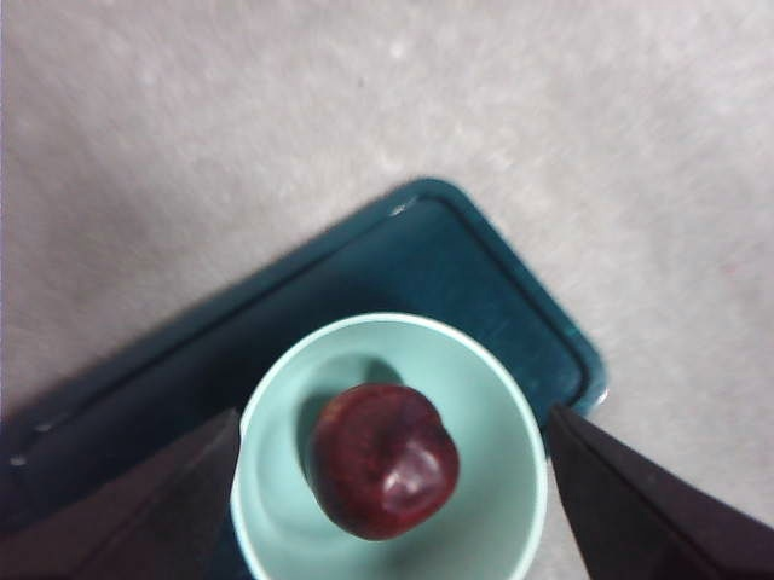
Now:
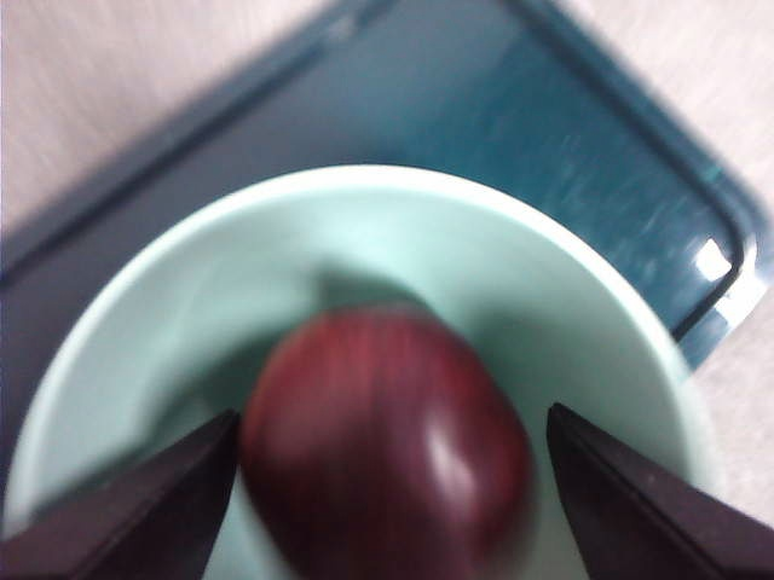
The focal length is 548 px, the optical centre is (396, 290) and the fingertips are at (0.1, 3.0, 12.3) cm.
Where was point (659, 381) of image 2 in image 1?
[530, 456]
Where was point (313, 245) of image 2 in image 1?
[363, 349]
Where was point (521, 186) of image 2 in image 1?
[465, 327]
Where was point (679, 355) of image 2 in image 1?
[541, 442]
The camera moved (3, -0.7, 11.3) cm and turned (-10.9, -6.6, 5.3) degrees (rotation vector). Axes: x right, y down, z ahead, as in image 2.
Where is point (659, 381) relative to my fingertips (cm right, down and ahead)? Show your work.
Same point in image 1: (530, 456)
Lens distortion: small
Corrected for the turn = (530, 456) rotated by (10.9, 6.6, -5.3) degrees = (603, 335)
Disparity in x = 603 − 659 = -56 px
Pixels from centre = 603 − 396 = 207 px
Depth = (focal length × move right − pixels from centre × move ahead) ÷ disparity = (548 × 3 − 207 × 11.3) ÷ (-56) = (1644 − 2339.1) ÷ (-56) = -695.1 ÷ (-56) = 12.4 cm
Right of the camera = (x − centre x) × depth ÷ focal length = (659 − 396) × 12.4 ÷ 548 = 6.0 cm
Down from the camera = (y − centre y) × depth ÷ focal length = (381 − 290) × 12.4 ÷ 548 = 2.1 cm
Offset = (right, down, depth) − fingertips = (6.0, 2.1, 12.4) − (0.1, 3.0, 12.3) = (5.9, -0.9, 0.1) cm
Would the fingertips close on that exact spot? no
